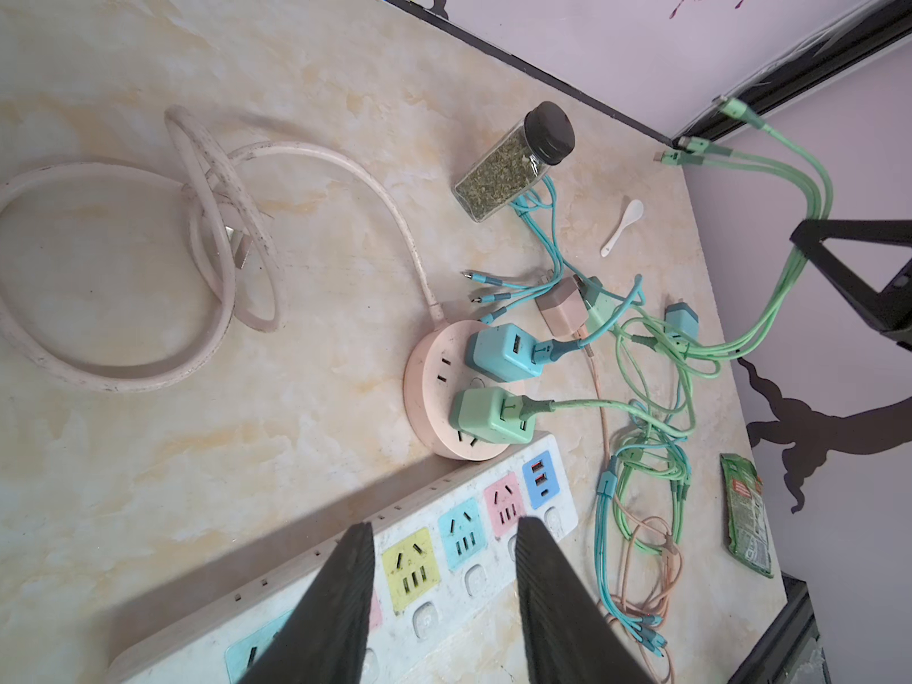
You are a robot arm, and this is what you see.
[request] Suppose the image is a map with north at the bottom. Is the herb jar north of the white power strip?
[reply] No.
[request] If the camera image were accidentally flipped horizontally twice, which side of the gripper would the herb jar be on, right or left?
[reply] Right.
